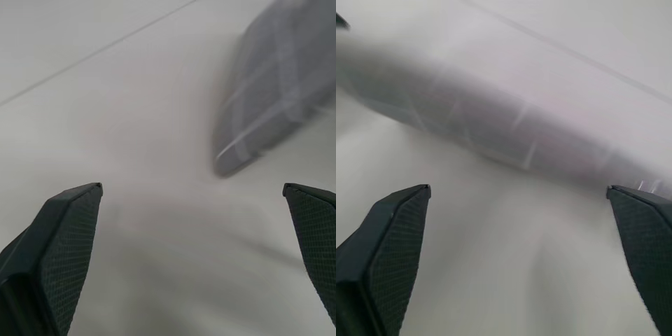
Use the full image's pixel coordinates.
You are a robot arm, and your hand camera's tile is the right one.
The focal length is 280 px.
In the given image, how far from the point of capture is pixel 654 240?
73mm

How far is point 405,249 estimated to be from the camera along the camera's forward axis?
0.242 ft

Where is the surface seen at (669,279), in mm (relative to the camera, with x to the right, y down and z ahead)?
(40, 27, 67)

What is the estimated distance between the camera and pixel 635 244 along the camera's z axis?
0.08 meters

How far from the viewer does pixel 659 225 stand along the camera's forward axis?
2.79 inches

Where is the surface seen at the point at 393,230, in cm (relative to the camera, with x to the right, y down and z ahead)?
(-2.7, 1.5, 6.6)

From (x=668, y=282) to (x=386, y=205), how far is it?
73 mm

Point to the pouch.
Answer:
(484, 119)

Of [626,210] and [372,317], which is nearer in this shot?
[372,317]

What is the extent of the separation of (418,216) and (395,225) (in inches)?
0.77

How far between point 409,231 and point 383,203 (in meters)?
0.01

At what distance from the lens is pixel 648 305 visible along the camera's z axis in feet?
0.25

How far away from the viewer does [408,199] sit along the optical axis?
0.08m

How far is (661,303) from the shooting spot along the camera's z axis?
0.228 ft

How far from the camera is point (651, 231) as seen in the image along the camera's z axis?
0.07 meters
